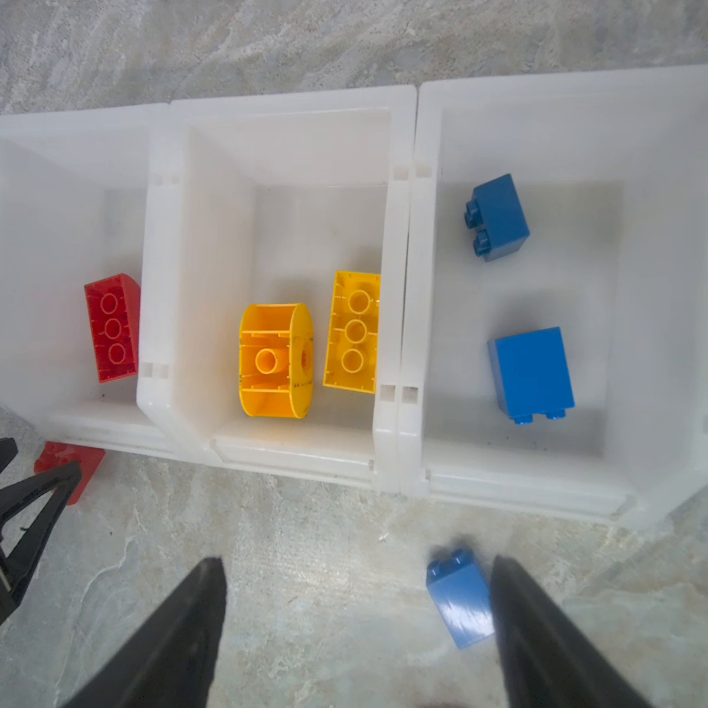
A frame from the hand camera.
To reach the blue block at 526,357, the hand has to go right.
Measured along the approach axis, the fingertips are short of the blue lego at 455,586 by 8 cm.
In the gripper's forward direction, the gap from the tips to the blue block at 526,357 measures 11 cm.
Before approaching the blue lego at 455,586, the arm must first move 6 cm to the right and 13 cm down.
